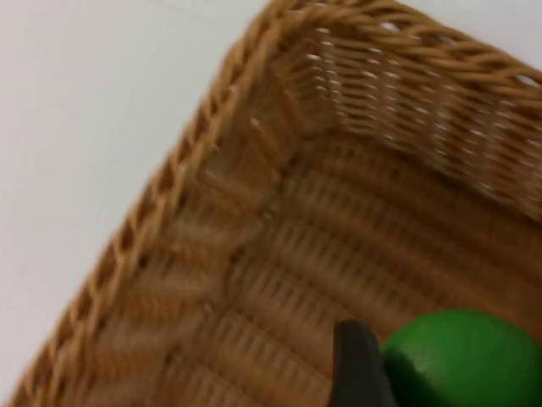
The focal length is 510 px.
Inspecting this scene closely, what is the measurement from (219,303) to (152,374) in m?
0.040

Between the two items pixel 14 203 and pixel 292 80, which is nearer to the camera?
pixel 292 80

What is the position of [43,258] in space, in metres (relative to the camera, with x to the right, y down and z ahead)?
(-0.110, 0.019, 0.254)

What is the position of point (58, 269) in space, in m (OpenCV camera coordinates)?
(-0.102, 0.025, 0.252)

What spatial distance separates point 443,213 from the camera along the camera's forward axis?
0.230 m

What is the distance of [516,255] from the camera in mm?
223

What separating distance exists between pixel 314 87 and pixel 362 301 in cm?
9.4

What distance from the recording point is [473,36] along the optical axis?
0.868 feet

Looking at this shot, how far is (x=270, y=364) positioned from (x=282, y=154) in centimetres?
9.2

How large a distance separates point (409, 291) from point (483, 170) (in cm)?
6.0

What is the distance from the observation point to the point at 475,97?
0.192m

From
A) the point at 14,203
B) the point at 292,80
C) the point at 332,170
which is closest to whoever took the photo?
the point at 292,80

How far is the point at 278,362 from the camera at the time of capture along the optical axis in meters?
0.219

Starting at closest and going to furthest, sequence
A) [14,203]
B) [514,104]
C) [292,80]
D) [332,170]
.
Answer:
[514,104] < [292,80] < [332,170] < [14,203]

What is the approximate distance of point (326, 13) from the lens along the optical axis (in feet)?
0.642

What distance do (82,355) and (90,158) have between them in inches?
4.63

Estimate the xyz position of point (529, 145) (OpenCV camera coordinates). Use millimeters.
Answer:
(97, -27, 196)

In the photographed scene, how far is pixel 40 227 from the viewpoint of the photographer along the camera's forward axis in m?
0.258

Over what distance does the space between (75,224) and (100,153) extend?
0.126 feet

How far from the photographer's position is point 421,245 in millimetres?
227

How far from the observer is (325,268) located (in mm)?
227

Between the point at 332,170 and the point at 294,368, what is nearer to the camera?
the point at 294,368
